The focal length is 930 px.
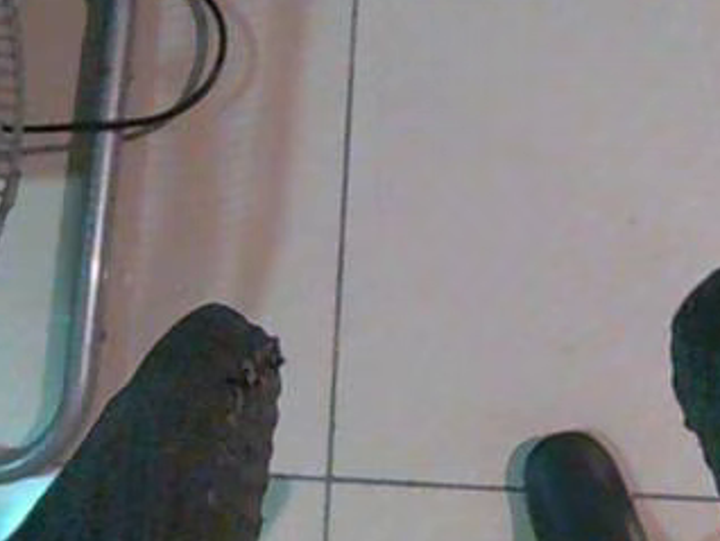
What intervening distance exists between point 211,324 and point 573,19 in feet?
2.031

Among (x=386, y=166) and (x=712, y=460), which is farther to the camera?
(x=386, y=166)

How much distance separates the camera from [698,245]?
2.027 ft

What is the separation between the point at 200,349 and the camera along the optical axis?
89 mm

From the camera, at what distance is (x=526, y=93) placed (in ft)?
2.145

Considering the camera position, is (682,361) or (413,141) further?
(413,141)

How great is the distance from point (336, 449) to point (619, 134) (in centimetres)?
29.9

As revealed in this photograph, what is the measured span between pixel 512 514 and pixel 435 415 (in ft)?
0.279

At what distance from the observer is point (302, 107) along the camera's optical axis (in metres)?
0.678

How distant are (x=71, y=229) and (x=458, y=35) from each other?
31.2 centimetres

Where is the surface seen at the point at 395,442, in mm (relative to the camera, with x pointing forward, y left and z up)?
(633, -25, -121)

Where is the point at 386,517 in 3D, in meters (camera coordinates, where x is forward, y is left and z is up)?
(0.612, -0.018, -0.167)

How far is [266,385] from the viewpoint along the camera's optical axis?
9.4 cm

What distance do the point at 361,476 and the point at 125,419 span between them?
56.5 centimetres

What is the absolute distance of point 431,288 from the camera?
2.114 ft

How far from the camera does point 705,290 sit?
93 millimetres

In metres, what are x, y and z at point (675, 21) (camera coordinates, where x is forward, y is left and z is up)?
(0.646, -0.228, 0.179)

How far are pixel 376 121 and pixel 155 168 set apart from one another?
0.166m

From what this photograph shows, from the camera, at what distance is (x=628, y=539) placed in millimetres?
552

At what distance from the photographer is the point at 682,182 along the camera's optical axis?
627 millimetres

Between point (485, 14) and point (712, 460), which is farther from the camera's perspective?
point (485, 14)
